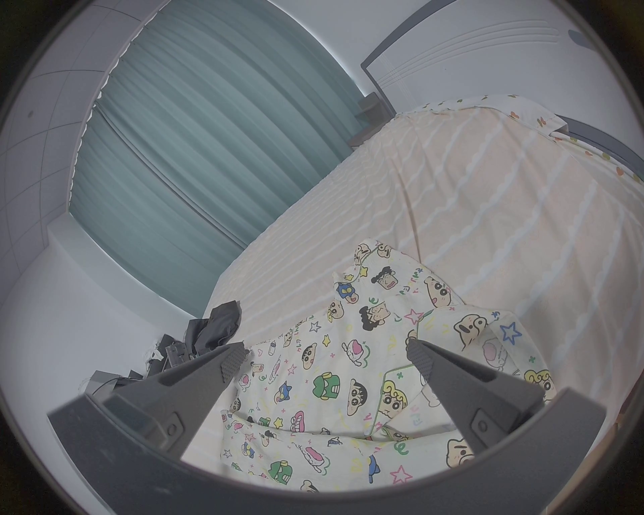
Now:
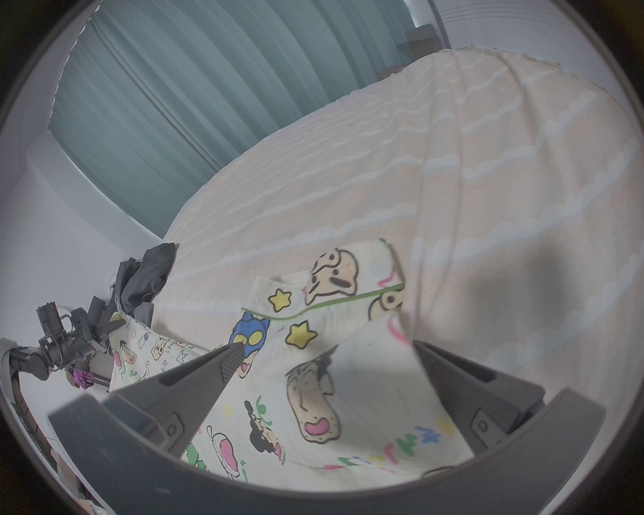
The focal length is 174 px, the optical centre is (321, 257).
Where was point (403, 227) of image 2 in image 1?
[384, 239]
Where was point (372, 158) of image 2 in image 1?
[364, 216]
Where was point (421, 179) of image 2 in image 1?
[387, 219]
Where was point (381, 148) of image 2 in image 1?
[367, 209]
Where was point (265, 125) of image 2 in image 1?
[275, 205]
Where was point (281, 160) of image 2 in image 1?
[309, 228]
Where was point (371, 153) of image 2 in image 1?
[363, 213]
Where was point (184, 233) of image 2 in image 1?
[240, 293]
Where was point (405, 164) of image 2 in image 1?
[379, 215]
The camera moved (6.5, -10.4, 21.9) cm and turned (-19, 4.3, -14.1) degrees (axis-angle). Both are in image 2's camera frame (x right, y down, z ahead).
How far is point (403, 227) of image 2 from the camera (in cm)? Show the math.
Same point in image 1: (384, 239)
Lens distortion: small
Without the rotation = (384, 239) rotated by (19, -4.3, 14.1) degrees = (384, 194)
Shift in y = 194 - 227 = -33 px
Pixels from centre = 194 - 257 = -63 px
Depth = (focal length * move down - pixels from centre * move ahead) / shift = (174 * (-10.4) - (-63) * 21.9) / (-33) = (-1809.6 - (-1379.7)) / (-33) = -429.9 / (-33) = 13.0 cm
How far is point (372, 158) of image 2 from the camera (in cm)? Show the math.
Same point in image 1: (364, 216)
Lens distortion: too large to triangulate
Depth ≈ 21.8 cm
